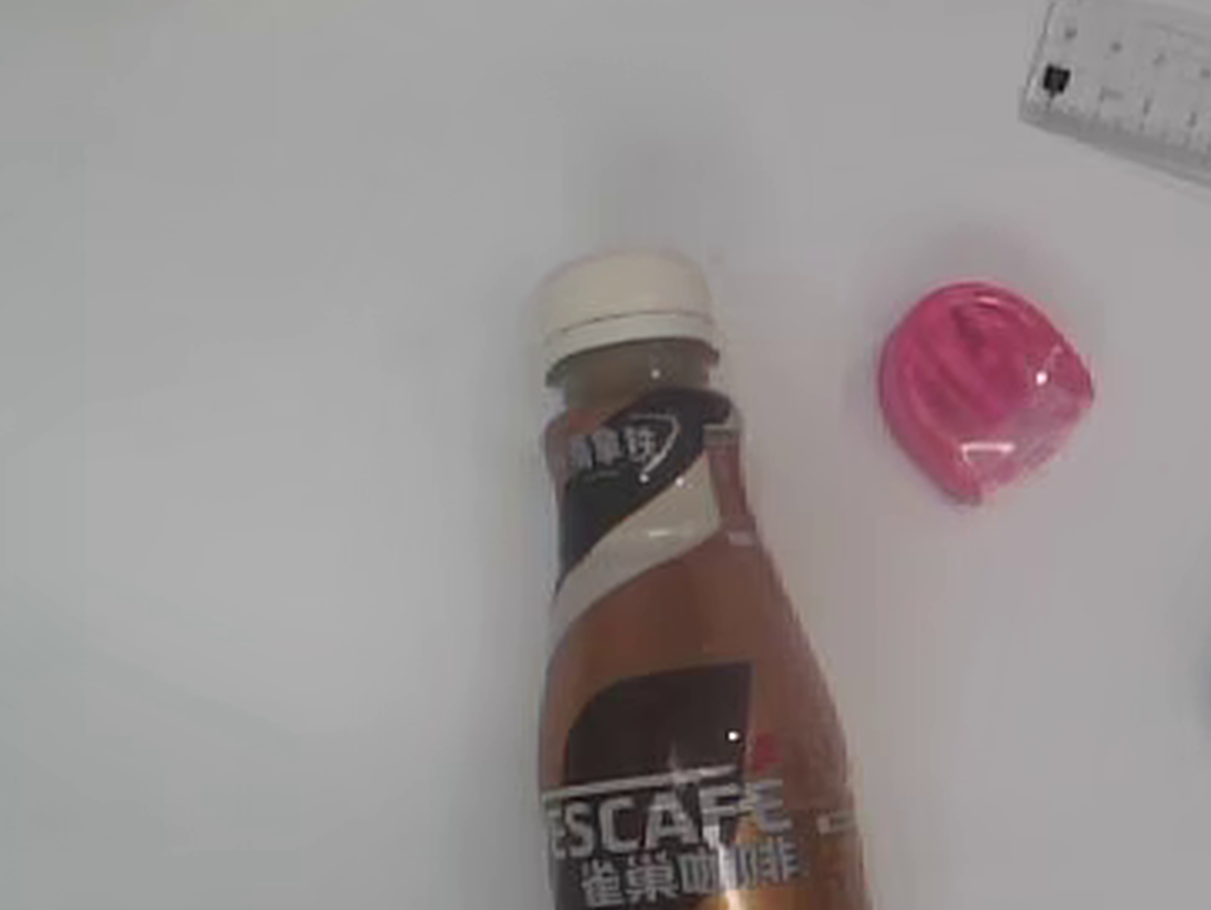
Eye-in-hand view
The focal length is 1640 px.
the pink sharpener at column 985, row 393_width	1.6 inches
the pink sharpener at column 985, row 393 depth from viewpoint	13.1 inches
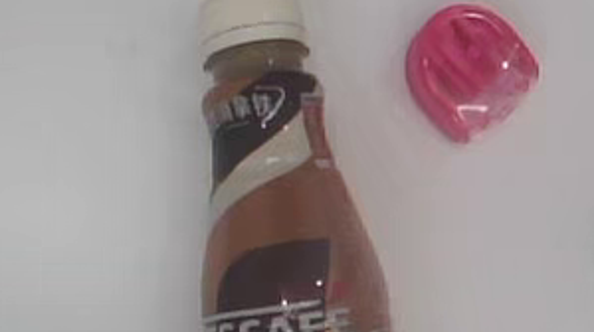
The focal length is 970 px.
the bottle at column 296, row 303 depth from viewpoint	10.8 inches
